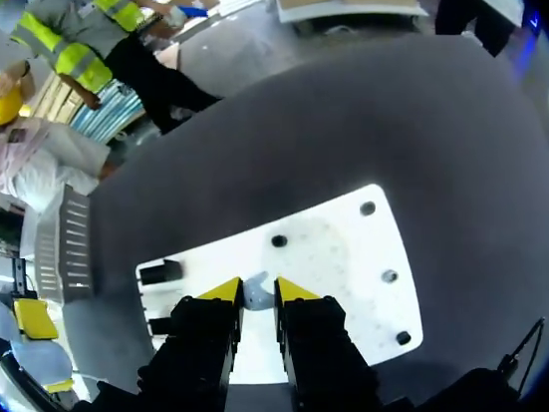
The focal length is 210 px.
How much larger is the depth of the spot at (347, 135) than that of the spot at (342, 301)? (Unit: cm) Round it. Reply in plain English.
The camera's distance to the spot at (347, 135) is greater than its distance to the spot at (342, 301) by 4 cm.

Given the spot at (322, 154) and the spot at (173, 170), return the one farther from the camera. Reply in plain English.
Given the spot at (322, 154) and the spot at (173, 170), the farther one from the lens is the spot at (173, 170).

Taking depth into account, what's the distance between the spot at (322, 154) and the spot at (173, 170)? (Unit: cm) Round it. Reply in plain English.
Measured in 3D, the distance from the spot at (322, 154) to the spot at (173, 170) is 18 cm.

checking depth order, the spot at (272, 43) or the spot at (412, 124) nearer the camera? Reply in plain English.
When the spot at (272, 43) and the spot at (412, 124) are compared by distance to the camera, the closer is the spot at (412, 124).

What distance separates the spot at (360, 268) from the camera? (Unit: cm) Round it. Reply in plain English.
In camera coordinates, the spot at (360, 268) has a depth of 16 cm.

Distance between the spot at (347, 135) and the spot at (272, 43) please
(Unit: cm) Round it. Reply in plain English.
The spot at (347, 135) and the spot at (272, 43) sit about 160 cm from each other.

